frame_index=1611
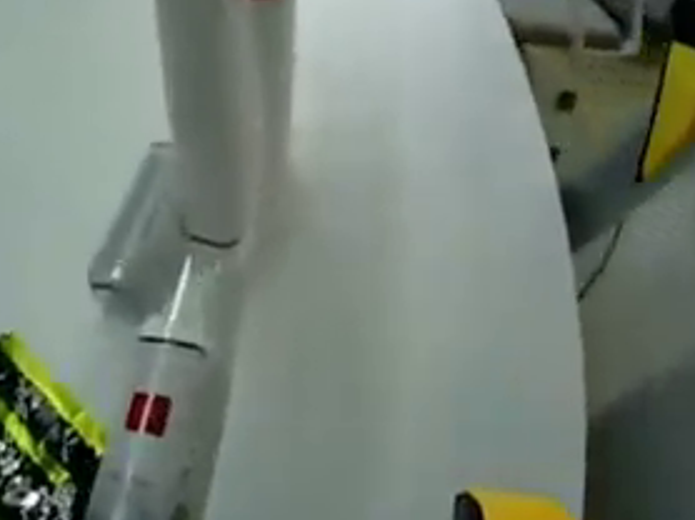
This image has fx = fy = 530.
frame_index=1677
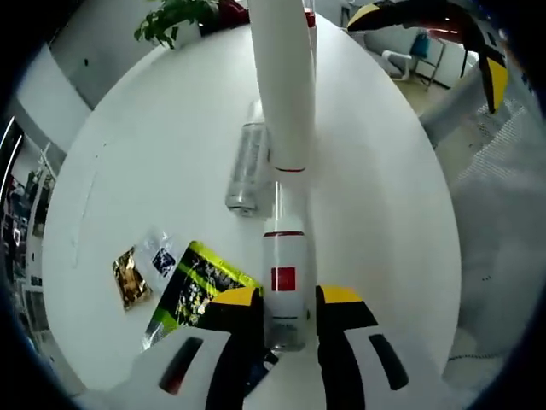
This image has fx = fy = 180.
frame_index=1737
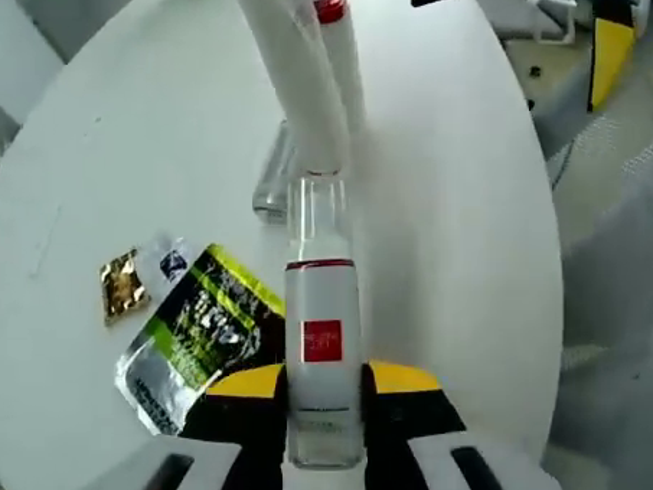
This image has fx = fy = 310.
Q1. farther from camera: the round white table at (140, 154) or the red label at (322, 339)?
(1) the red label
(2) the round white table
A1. 2

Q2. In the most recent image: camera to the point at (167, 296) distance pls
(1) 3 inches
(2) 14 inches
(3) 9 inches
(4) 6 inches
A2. 3

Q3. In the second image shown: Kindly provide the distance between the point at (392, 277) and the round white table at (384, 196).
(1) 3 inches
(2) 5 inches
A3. 1

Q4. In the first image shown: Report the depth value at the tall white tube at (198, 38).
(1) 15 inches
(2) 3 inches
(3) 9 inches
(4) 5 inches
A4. 4

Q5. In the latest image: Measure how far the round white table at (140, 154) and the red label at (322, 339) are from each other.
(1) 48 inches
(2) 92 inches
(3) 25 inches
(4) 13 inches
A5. 4

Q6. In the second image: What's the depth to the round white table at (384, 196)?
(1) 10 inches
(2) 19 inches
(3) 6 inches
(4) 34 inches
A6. 3

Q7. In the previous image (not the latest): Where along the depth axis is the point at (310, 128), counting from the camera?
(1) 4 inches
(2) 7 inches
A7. 1

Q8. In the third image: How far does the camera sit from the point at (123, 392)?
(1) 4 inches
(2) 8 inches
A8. 2

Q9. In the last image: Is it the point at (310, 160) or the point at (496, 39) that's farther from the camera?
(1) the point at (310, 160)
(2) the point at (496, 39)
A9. 2

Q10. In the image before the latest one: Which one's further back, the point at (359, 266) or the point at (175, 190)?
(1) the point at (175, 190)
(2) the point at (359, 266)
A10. 1

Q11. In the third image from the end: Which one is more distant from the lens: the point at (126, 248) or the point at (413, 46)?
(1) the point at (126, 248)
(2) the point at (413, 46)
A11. 2

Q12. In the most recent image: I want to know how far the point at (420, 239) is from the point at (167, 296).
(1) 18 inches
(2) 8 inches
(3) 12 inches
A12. 2

